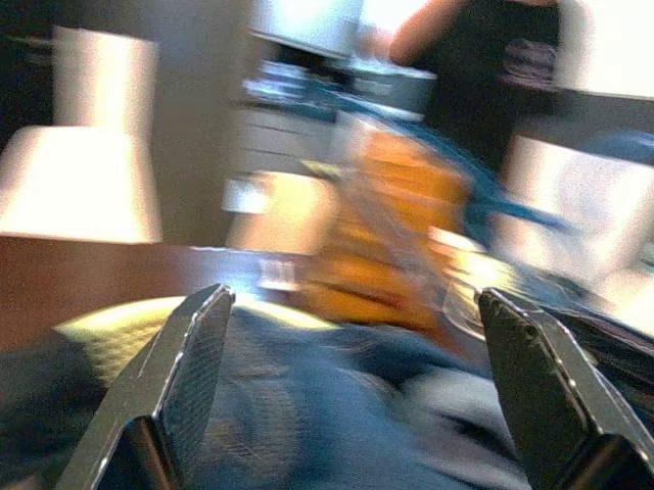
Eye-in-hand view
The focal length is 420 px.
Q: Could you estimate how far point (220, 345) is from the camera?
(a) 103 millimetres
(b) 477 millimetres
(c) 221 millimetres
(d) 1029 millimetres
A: (a)
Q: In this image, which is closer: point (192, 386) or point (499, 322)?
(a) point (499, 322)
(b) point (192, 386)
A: (b)
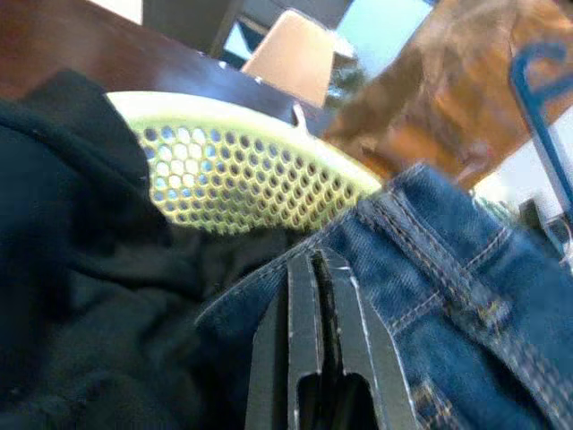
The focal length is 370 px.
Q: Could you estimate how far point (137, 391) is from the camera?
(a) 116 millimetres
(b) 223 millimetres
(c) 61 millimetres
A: (a)
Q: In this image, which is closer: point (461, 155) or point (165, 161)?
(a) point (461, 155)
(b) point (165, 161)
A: (b)
